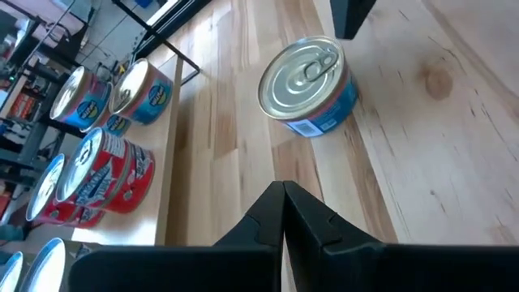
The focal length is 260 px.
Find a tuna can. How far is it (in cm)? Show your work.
Position in the image: (306, 90)
Edge pixels: (260, 105), (350, 72)
Size in pixels = √((350 - 260)² + (105 - 72)²) = 96 px
Real size ≈ 8.0 cm
Distance = focal length · real size / size in pixels = 260 · 8.0 / 96 = 21.7 cm
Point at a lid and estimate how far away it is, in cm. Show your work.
Position in the image: (44, 193)
Edge pixels: (33, 219), (59, 154)
Size in pixels = √((59 - 33)² + (219 - 154)²) = 70 px
Real size ≈ 8.3 cm
Distance = focal length · real size / size in pixels = 260 · 8.3 / 70 = 30.8 cm
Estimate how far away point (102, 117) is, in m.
0.37
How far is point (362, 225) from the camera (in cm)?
19.1
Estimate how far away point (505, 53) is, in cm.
18.0
